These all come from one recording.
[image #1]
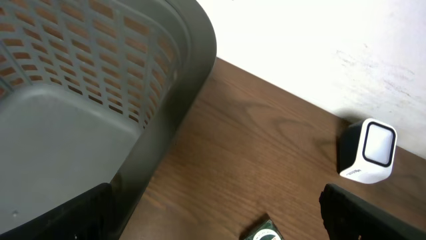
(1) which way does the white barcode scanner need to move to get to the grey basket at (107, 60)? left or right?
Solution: left
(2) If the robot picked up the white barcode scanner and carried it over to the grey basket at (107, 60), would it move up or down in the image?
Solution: up
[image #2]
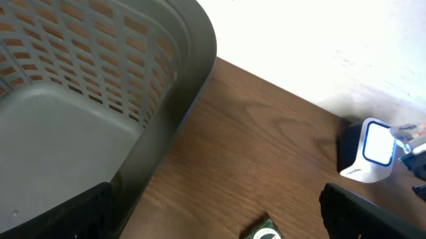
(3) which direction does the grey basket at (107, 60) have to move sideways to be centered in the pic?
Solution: right
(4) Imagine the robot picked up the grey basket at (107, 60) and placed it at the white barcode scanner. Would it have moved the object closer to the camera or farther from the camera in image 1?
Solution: farther
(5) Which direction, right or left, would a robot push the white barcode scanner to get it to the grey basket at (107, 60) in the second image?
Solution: left
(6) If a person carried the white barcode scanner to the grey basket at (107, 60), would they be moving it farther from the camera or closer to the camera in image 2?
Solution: closer
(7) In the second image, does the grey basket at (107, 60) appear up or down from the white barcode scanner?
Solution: up
